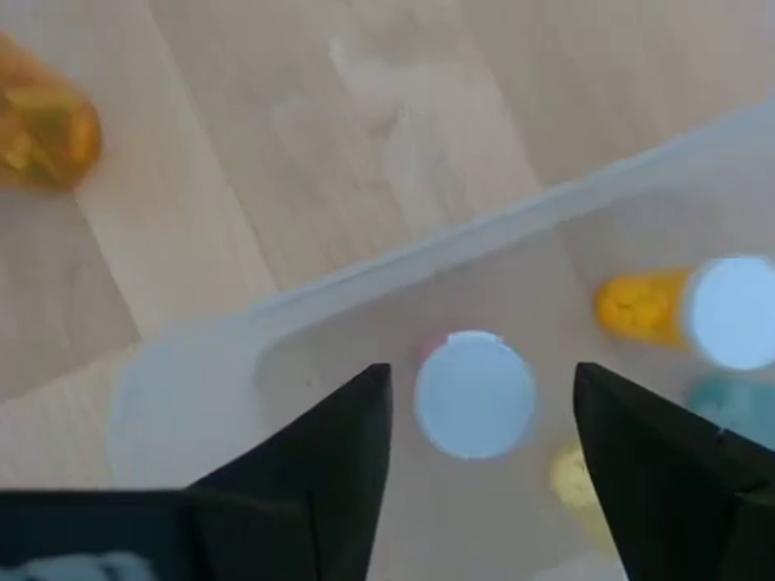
How far away is the white cap at column 473, row 384 from the hand's fingertips? Reply in plain English. Answer: The white cap at column 473, row 384 is 0.3 cm away.
